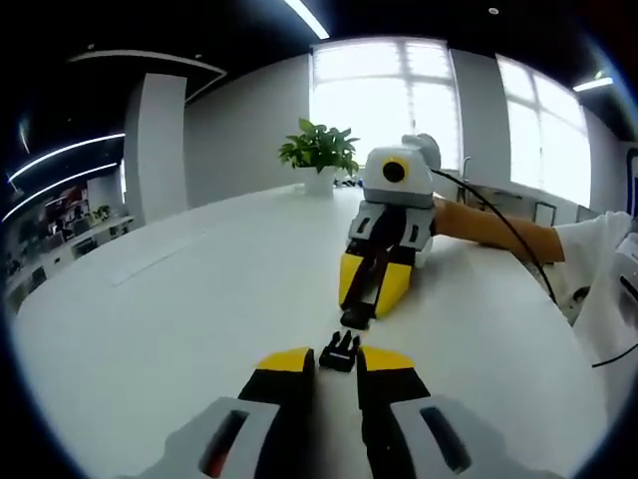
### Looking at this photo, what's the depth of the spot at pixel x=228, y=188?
2.71 m

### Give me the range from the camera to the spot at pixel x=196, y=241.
0.35 m

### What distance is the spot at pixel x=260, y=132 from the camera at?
2.31 m

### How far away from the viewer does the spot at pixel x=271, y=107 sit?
2.16 m

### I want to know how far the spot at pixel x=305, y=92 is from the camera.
2.01 m

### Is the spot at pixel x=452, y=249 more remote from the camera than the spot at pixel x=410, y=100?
no

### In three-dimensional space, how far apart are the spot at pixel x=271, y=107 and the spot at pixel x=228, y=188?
1.28 m

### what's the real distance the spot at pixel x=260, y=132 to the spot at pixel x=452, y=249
2.74 m

